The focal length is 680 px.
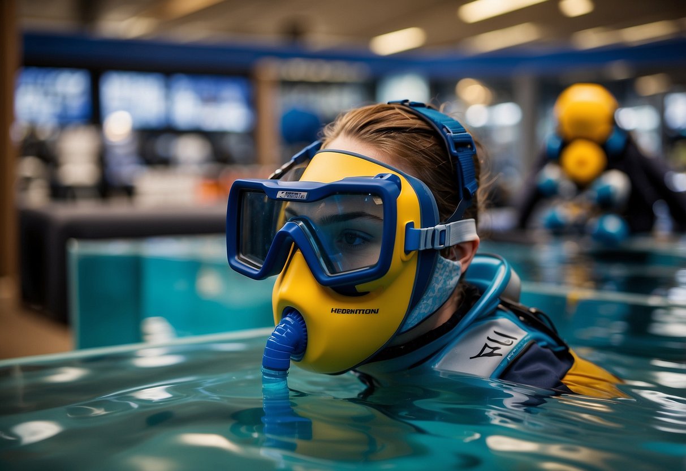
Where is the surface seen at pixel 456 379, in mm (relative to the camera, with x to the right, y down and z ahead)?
(171, 217, 1030)

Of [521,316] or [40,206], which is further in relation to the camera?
[40,206]

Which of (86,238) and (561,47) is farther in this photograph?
(561,47)

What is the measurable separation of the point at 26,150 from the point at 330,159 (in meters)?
9.88

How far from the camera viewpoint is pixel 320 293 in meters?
0.95

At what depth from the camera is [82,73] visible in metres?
10.3

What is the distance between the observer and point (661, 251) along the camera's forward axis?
2988 mm

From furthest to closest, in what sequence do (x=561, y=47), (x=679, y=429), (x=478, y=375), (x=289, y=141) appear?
1. (x=561, y=47)
2. (x=289, y=141)
3. (x=478, y=375)
4. (x=679, y=429)

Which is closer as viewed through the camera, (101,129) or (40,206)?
(40,206)

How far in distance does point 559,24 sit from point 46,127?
7739 mm

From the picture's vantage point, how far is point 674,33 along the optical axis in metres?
10.8

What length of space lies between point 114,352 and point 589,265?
2017 mm

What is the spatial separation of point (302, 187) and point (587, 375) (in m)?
0.59

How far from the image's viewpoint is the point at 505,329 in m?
1.08

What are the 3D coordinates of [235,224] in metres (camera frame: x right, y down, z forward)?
(-0.18, -0.02, 1.14)

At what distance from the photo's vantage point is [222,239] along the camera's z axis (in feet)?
11.6

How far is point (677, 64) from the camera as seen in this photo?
1121 centimetres

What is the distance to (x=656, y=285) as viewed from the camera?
2221mm

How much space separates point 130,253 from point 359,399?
2.10m

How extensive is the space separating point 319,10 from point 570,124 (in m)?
6.80

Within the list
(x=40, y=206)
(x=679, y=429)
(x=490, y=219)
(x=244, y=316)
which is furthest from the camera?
(x=40, y=206)

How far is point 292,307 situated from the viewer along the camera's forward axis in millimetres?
962

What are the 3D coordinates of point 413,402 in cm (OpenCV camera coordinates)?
(10, 23, 95)
